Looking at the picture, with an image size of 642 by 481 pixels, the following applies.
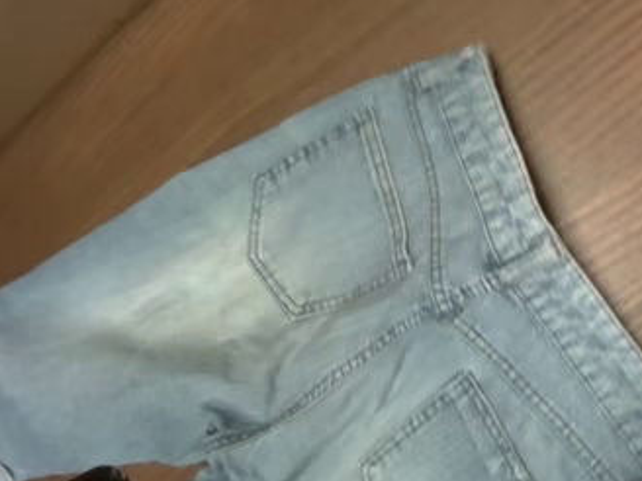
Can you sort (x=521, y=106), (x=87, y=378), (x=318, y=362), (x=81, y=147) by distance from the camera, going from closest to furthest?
(x=521, y=106)
(x=318, y=362)
(x=87, y=378)
(x=81, y=147)

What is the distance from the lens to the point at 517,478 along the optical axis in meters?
0.389

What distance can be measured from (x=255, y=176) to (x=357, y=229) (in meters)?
0.102

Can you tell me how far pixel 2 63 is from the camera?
1.944 ft

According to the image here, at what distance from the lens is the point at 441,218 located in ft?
1.418

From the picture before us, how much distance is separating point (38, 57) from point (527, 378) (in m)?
0.496

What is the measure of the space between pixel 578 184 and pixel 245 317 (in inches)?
10.61

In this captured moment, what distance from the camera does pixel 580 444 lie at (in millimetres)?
372

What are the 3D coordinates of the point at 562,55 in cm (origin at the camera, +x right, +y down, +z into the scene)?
(16.4, -12.6, 41.5)

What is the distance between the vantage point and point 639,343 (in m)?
0.366

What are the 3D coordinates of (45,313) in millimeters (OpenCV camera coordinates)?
(-239, 66, 607)

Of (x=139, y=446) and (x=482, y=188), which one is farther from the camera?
(x=139, y=446)

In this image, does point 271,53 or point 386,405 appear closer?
point 386,405

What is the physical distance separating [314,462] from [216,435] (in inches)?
3.41

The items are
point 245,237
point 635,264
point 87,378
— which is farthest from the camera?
point 87,378

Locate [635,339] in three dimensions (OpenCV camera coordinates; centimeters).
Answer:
(19.6, 6.1, 36.8)

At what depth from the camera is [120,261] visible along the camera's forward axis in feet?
1.901

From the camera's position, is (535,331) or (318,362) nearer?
(535,331)

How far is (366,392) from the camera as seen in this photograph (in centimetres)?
45.0

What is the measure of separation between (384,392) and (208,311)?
164 mm

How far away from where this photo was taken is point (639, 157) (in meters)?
0.381

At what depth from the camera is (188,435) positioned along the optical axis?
516 mm

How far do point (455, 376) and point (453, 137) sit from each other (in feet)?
0.539
